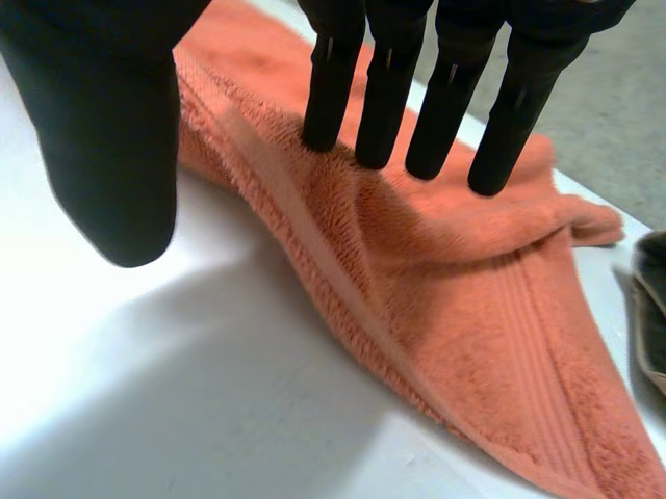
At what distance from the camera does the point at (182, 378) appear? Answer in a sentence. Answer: Its depth is about 15.4 cm.
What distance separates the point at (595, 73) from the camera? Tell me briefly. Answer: Looks like 51.1 cm.
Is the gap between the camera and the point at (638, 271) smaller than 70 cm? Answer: Yes
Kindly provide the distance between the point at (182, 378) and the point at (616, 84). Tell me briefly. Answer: Around 59.5 cm.
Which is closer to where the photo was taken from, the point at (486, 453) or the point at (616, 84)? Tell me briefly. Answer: The point at (486, 453).
